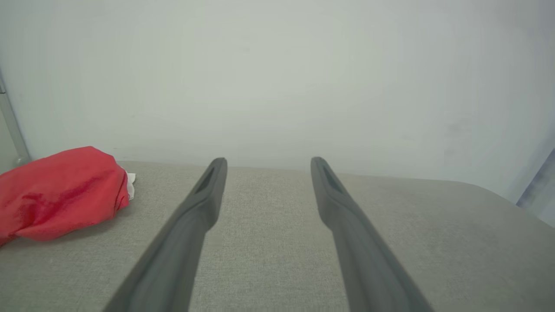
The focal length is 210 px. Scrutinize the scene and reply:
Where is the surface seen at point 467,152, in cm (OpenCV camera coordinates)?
(71.2, 1.1, 76.0)

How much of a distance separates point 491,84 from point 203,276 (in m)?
0.961

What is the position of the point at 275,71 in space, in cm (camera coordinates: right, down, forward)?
(-0.2, -21.6, 58.2)

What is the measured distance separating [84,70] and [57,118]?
17.7cm

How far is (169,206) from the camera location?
325mm

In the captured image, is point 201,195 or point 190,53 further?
point 190,53

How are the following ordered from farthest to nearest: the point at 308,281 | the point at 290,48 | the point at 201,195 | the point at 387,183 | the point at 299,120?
the point at 299,120 > the point at 290,48 > the point at 387,183 > the point at 308,281 > the point at 201,195

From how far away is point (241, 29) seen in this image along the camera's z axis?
532mm

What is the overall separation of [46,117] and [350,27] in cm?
89.2

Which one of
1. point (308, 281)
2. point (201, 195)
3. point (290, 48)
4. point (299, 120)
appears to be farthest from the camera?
point (299, 120)

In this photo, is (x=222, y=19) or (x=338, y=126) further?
(x=338, y=126)

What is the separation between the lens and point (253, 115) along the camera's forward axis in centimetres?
62.7

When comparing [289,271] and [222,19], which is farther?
[222,19]

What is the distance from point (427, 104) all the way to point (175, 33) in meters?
0.765

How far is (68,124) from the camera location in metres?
0.588

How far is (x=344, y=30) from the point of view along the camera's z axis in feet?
1.819

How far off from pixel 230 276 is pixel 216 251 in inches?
1.52

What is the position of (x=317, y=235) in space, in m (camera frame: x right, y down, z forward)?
(0.060, 0.126, 0.306)

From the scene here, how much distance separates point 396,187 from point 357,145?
0.243m

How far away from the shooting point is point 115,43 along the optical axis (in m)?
0.516

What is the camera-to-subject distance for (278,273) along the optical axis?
0.807ft

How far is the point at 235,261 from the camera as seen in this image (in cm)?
25.2

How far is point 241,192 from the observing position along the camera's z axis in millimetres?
385
